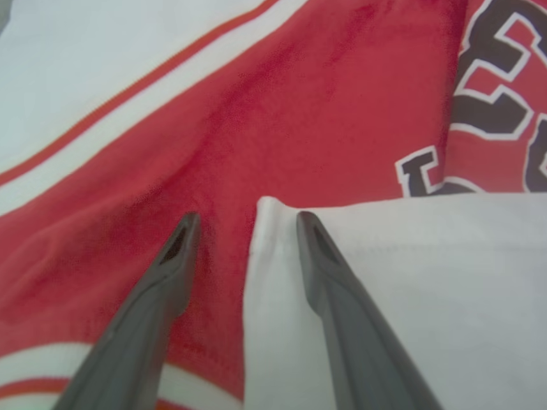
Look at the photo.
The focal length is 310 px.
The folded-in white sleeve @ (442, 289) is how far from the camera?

approx. 103 mm

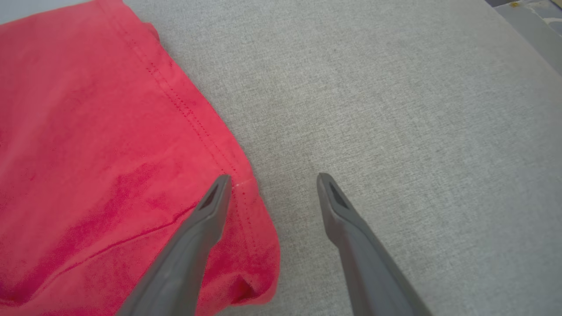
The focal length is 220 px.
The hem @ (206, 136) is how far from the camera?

approx. 141 mm

